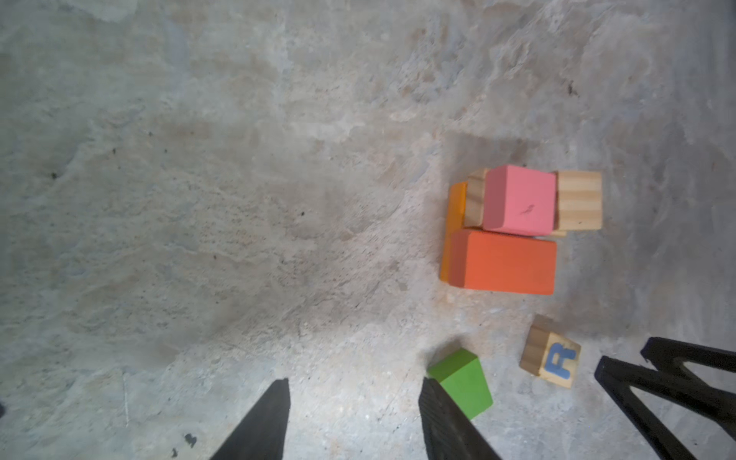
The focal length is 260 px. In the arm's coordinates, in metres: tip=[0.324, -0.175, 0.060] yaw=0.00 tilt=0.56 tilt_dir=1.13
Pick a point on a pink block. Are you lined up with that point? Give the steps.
Pink block: at (519, 189)
Spot straight below the gripper: (328, 343)
Offset right in the picture ≈ 0.087 m
Offset up in the picture ≈ 0.077 m
Picture right, in the arm's axes = (cos(yaw), sin(yaw)) = (cos(0.00), sin(0.00)) = (1.000, 0.000)
Picture up, in the arm's axes = (-sin(yaw), cos(yaw)) = (0.000, 1.000)
Move = offset right × picture right + offset up × picture up = 0.087 × (1.000, 0.000) + 0.077 × (0.000, 1.000) = (0.087, 0.077) m
Target = tip + move = (0.324, -0.175) + (0.087, 0.077) = (0.411, -0.098) m
Length of the move = √(0.087² + 0.077²) = 0.116 m
Lined up (within 0.02 m)? 0.116 ≥ 0.02, so no
